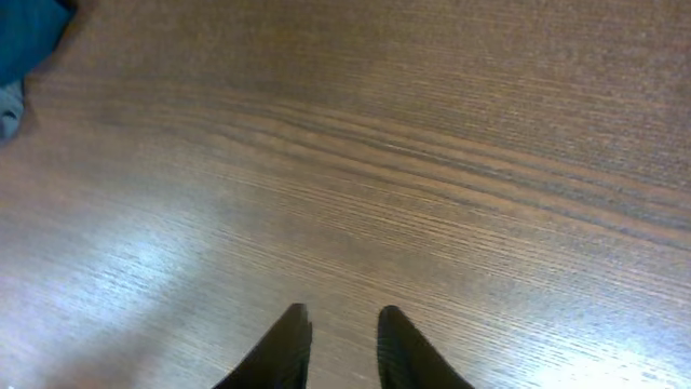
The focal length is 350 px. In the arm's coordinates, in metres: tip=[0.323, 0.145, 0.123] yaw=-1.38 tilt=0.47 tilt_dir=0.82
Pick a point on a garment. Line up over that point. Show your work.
Garment: pixel (35, 19)
Spot straight below the gripper: (402, 238)
Gap right in the picture ≈ -0.284 m
Gap up in the picture ≈ 0.158 m
Picture right, in the arm's axes = (cos(yaw), sin(yaw)) = (cos(-1.38), sin(-1.38)) = (0.190, -0.982)
Picture up, in the arm's axes = (-sin(yaw), cos(yaw)) = (0.982, 0.190)
Move = gap right × picture right + gap up × picture up = -0.284 × (0.190, -0.982) + 0.158 × (0.982, 0.190) = (0.101, 0.309) m
Target = tip + move = (0.323, 0.145) + (0.101, 0.309) = (0.424, 0.454) m
Distance to move = √(0.101² + 0.309²) = 0.325 m
Lined up to begin with (within 0.02 m)? 0.325 ≥ 0.02, so no
